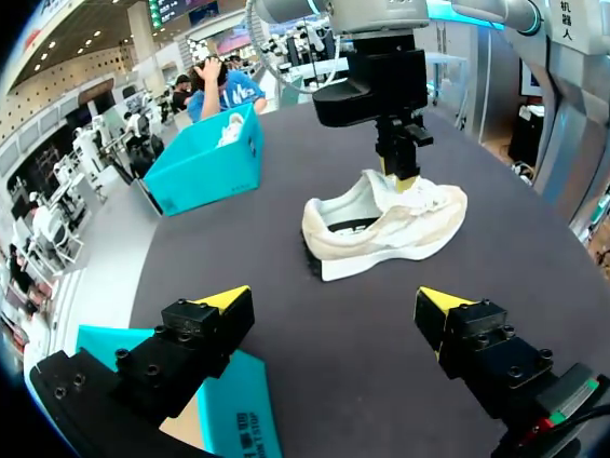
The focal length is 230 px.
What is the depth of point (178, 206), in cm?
52.1
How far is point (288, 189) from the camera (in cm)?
53.2
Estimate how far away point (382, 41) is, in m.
0.162
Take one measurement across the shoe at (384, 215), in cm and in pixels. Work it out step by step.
Real size ≈ 13.7 cm
Edge pixels: (374, 170), (394, 258)
Size in the image = √((394 - 374)² + (258 - 170)²) = 90 px
